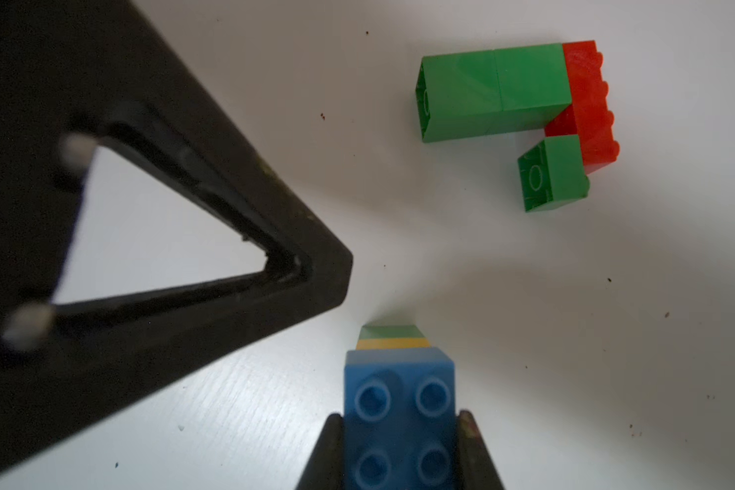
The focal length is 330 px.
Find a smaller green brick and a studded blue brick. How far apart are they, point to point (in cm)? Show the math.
Smaller green brick: pixel (554, 182), depth ≈ 17.0 cm
Studded blue brick: pixel (399, 382), depth ≈ 8.7 cm
Offset across the image ≈ 10.3 cm
Depth offset = 17.0 − 8.7 = 8.3 cm
Total distance = √(offset across the image² + depth offset²) = √(10.3² + 8.3²) = 13.2 cm
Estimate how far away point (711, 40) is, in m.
0.229
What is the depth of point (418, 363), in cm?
8.8
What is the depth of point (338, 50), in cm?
19.9
